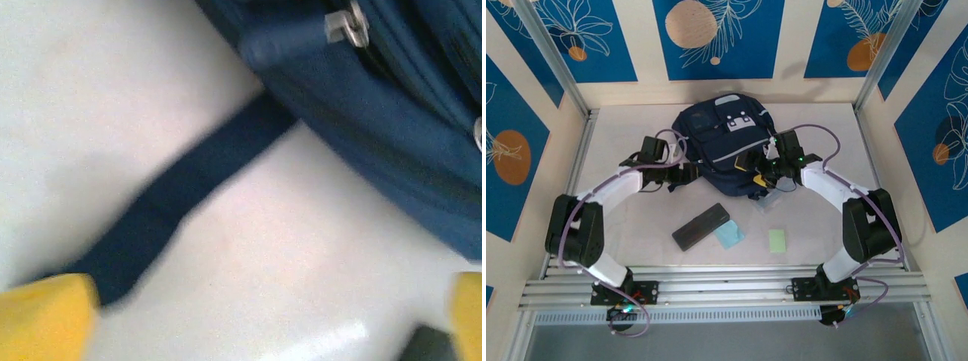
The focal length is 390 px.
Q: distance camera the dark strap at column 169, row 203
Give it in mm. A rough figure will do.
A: The camera is 165 mm from the dark strap at column 169, row 203.
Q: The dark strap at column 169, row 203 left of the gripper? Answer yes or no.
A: Yes
